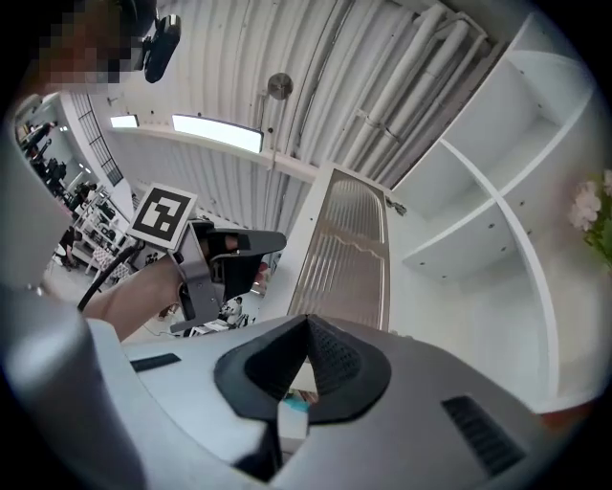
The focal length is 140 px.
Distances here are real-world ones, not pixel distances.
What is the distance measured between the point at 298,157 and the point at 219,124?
929mm

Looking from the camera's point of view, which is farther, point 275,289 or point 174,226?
point 275,289

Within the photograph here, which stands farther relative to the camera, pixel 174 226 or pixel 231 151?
pixel 231 151

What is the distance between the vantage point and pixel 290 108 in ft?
3.537

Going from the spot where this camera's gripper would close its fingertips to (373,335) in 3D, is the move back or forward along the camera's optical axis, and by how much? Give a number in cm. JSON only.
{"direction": "back", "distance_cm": 3.5}

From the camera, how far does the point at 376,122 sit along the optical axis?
0.751 metres

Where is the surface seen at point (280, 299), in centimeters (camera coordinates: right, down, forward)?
(-4.4, 9.6, 23.5)

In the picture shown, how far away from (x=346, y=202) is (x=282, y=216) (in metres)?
2.278

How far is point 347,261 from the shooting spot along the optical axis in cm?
30.9

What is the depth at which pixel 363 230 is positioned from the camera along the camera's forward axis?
0.372 meters

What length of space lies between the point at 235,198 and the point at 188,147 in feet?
3.891

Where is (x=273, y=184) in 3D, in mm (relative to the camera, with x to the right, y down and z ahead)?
(-464, -837, 1957)

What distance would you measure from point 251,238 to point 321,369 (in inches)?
5.79

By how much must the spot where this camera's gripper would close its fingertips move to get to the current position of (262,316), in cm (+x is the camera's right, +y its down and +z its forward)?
(-6.4, 6.6, 10.7)

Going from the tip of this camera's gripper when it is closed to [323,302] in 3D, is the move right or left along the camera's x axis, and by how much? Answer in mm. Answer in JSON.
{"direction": "right", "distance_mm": 38}

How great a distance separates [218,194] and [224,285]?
3001 mm

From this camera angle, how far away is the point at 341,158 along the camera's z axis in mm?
1430

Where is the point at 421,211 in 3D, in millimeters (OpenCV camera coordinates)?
(507, -135, 533)

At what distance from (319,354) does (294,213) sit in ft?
7.953

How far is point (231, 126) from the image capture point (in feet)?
3.348

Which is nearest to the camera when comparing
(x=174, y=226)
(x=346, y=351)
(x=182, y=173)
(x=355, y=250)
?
(x=346, y=351)

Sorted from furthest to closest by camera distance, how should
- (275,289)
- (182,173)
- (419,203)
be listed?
1. (182,173)
2. (419,203)
3. (275,289)

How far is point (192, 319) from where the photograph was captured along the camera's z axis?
0.403 feet

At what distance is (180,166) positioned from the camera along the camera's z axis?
1.977 metres

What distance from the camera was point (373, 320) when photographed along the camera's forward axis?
254mm

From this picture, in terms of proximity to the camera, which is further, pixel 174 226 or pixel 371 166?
pixel 371 166

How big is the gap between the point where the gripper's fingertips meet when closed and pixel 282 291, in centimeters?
14.4
